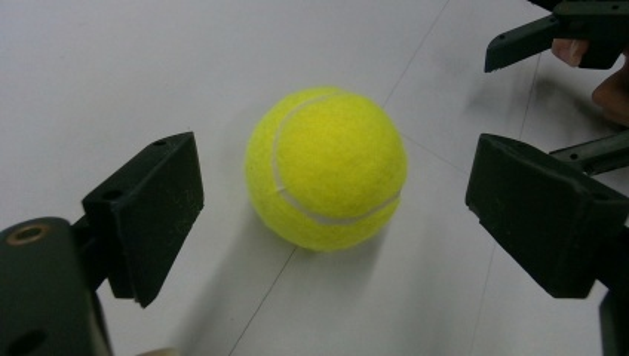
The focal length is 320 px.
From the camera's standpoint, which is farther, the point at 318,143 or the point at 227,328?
the point at 227,328

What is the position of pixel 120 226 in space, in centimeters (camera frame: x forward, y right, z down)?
(6.5, -3.9, 1.0)

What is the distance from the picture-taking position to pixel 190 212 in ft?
0.300

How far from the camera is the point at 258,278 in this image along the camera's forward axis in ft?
0.461

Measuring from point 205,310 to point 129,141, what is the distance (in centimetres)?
9.0

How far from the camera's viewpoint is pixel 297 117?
112mm

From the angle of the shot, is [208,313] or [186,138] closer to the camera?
[186,138]

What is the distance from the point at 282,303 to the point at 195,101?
11.7 centimetres

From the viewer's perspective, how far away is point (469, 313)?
6.08 inches

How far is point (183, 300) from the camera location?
13.0cm

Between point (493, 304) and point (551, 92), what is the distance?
196 mm

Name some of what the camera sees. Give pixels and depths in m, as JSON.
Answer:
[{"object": "tennis ball", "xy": [327, 169], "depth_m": 0.105}]

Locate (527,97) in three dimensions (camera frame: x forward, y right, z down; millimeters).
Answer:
(250, 166, -63)

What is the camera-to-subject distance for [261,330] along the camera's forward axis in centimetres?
13.1

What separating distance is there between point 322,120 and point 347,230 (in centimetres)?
4.0

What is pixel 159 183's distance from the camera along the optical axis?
0.252 feet

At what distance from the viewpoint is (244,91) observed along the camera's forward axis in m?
0.189

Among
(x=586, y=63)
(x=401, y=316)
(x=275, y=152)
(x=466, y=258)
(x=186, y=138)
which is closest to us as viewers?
(x=186, y=138)
